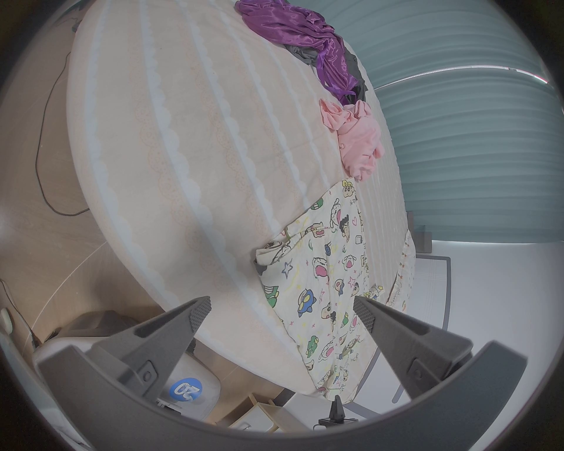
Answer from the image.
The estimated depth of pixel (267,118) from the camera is 19.8 centimetres.
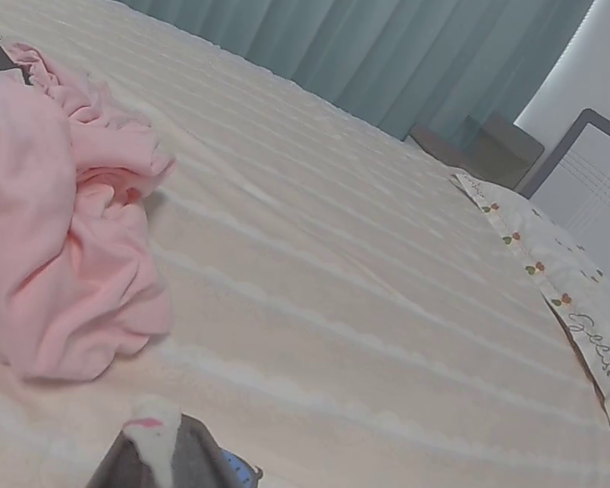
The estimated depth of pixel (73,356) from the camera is 14.7 centimetres.
